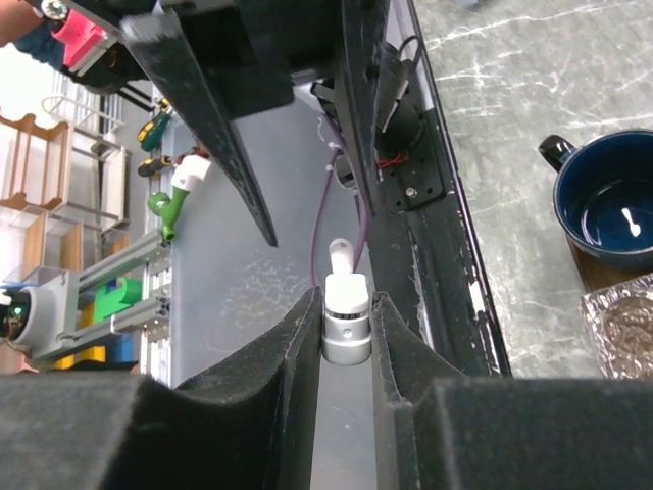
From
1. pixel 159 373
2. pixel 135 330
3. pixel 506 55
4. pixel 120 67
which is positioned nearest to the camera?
pixel 506 55

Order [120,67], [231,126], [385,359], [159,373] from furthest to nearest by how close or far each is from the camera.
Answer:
[120,67], [159,373], [231,126], [385,359]

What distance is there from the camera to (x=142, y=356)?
2.494 feet

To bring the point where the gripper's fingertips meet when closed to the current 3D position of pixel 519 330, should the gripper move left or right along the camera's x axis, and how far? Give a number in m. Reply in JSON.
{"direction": "right", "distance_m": 0.175}

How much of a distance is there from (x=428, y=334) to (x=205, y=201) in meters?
0.46

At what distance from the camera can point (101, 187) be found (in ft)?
8.99

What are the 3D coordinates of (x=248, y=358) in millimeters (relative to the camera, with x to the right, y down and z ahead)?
(-15, 22, 89)

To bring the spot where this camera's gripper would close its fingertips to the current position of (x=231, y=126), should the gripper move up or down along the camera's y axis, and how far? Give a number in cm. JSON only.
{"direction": "up", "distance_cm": 7.3}

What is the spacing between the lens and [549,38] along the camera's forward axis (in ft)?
1.49

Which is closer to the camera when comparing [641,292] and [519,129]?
[641,292]

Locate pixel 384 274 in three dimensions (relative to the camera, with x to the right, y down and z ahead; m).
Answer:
(0.067, 0.033, 0.504)

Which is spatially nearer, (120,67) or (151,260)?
(151,260)

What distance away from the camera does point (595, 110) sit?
40.7 cm

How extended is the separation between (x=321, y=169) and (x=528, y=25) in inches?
11.91

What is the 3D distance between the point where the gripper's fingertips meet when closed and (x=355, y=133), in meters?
0.10

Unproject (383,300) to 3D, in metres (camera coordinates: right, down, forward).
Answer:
(0.017, 0.016, 0.128)

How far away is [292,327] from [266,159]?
60.0cm

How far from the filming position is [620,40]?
407mm

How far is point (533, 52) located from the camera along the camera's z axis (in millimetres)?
462

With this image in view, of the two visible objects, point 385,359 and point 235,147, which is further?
point 235,147

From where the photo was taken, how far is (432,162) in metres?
0.49

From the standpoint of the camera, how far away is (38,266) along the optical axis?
7.505 ft

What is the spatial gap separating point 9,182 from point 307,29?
2734 millimetres

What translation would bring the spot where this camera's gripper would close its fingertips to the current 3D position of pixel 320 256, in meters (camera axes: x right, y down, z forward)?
(-0.013, -0.003, 0.421)

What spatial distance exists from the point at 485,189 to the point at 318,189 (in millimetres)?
229

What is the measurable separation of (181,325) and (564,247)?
1.865 feet

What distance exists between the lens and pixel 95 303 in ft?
2.98
